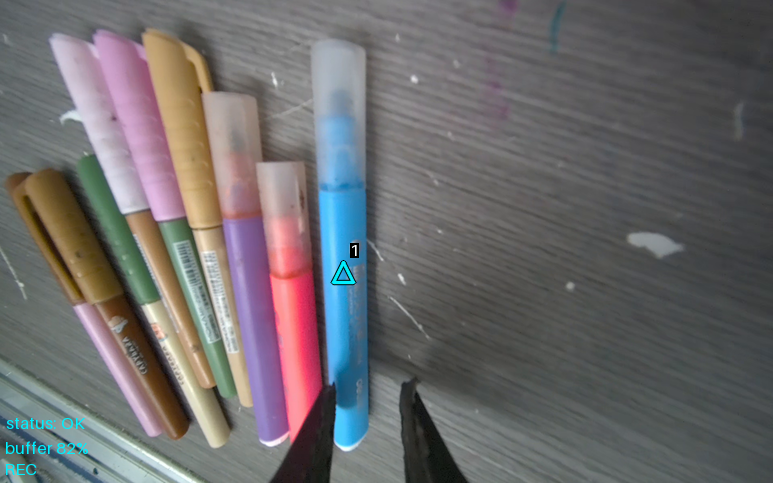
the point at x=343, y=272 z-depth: 0.09 m
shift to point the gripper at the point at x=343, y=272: left: 0.01 m / up: 0.04 m
